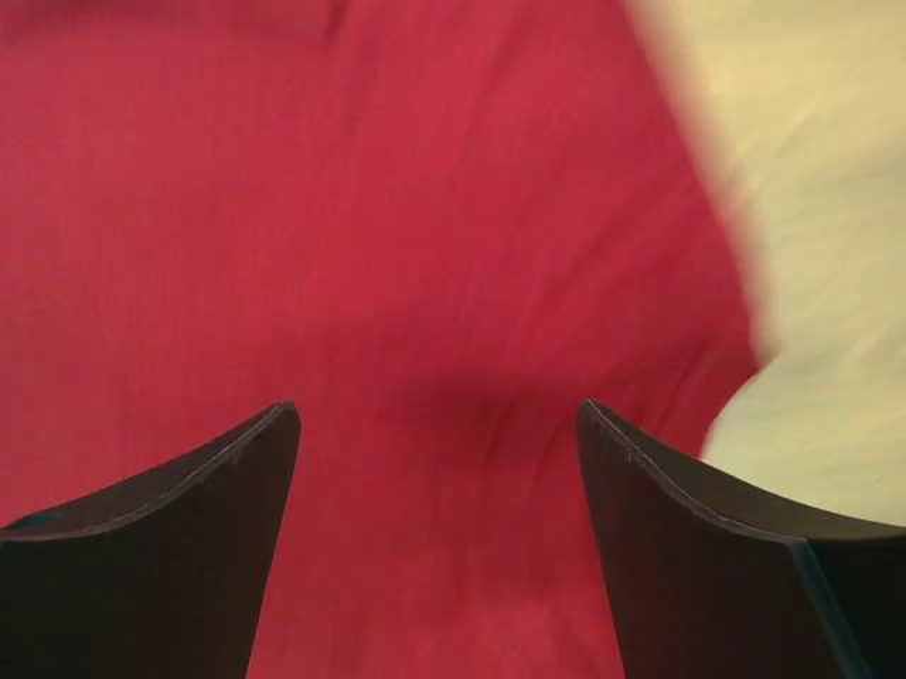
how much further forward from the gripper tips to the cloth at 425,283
7.3cm.
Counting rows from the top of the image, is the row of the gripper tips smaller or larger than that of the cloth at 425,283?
Larger.
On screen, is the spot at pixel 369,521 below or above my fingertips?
Below.
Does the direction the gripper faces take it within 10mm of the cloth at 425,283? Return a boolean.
False
